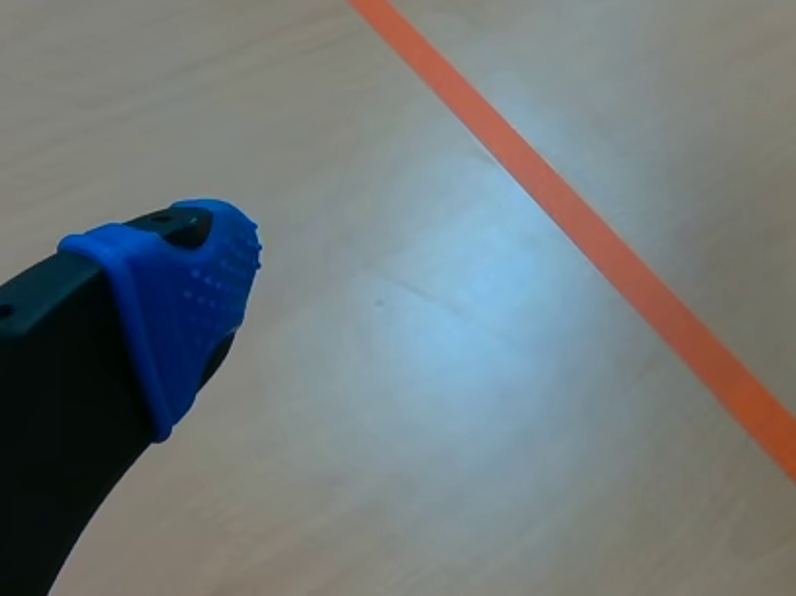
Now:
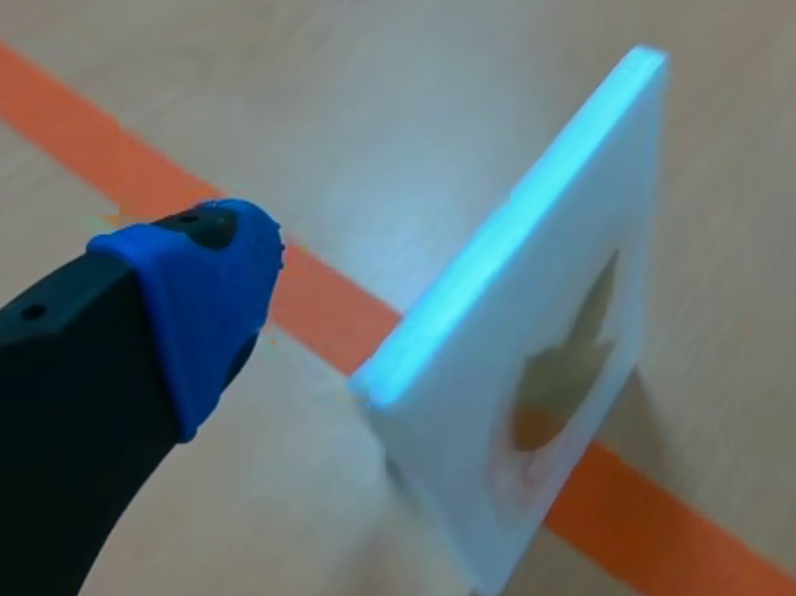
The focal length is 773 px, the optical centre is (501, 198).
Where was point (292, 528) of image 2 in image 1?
[451, 189]
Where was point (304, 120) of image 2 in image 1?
[491, 38]
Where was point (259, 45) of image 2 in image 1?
out of view
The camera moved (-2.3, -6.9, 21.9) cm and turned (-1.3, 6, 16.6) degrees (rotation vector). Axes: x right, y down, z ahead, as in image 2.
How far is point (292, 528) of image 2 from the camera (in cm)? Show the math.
In image 1: (451, 189)
Lens distortion: small
With the camera's turn undone = (451, 189) rotated by (1.3, -6, -16.6) degrees = (367, 198)
Parallax in y = 198 - 528 = -330 px
Pixels from centre = 198 - 198 = 0 px
Depth = (focal length * move down - pixels from centre * move ahead) / parallax = (773 * (-6.9) - 0 * 21.9) / (-330) = (-5333.7 - 0) / (-330) = -5333.7 / (-330) = 16.2 cm
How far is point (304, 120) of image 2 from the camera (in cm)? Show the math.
In image 1: (491, 38)
Lens distortion: small
With the camera's turn undone = (491, 38) rotated by (1.3, -6, -16.6) degrees = (362, 40)
Parallax in y = 40 - 120 = -80 px
Pixels from centre = 40 - 198 = -158 px
Depth = (focal length * move down - pixels from centre * move ahead) / parallax = (773 * (-6.9) - (-158) * 21.9) / (-80) = (-5333.7 - (-3460.2)) / (-80) = -1873.5 / (-80) = 23.4 cm
